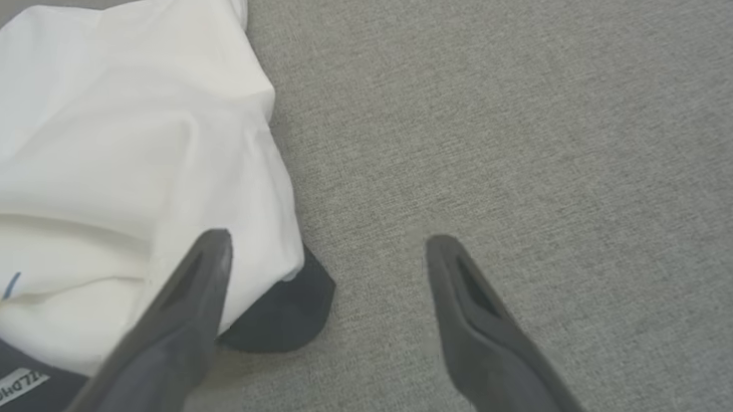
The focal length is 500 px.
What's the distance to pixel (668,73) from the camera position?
8.7 inches
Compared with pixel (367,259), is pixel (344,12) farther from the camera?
yes
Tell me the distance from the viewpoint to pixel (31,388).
6.5 inches
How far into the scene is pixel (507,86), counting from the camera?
8.9 inches
